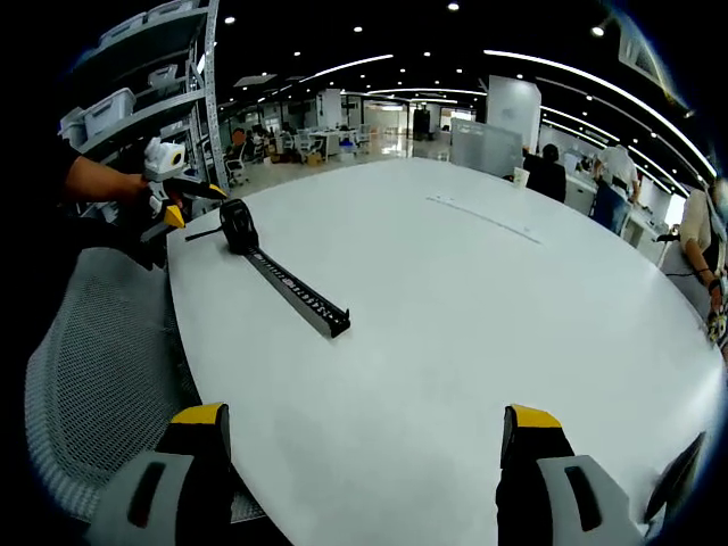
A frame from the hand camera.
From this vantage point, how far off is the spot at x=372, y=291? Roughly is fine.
Approximately 0.29 m

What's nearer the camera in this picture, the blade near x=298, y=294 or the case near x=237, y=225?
The blade

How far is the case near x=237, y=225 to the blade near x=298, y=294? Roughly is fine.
Approximately 0.19 m

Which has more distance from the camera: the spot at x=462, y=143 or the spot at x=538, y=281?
The spot at x=462, y=143

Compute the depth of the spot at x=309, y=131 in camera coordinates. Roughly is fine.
Approximately 4.02 m

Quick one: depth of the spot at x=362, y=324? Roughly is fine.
Approximately 0.25 m

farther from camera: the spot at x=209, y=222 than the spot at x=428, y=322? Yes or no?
Yes

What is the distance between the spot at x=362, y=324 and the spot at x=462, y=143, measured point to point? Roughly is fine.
Approximately 1.19 m

